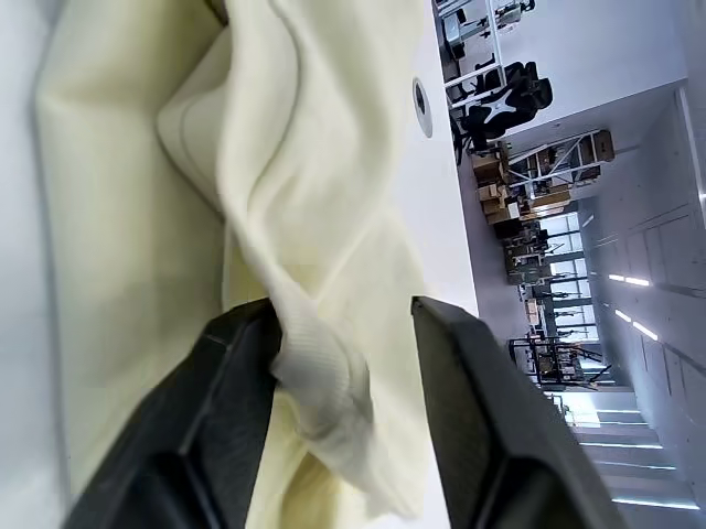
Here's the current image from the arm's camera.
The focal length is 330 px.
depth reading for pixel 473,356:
63 mm.
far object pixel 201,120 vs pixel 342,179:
Pixel 342,179.
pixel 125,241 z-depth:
81 mm.
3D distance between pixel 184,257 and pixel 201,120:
36 mm.
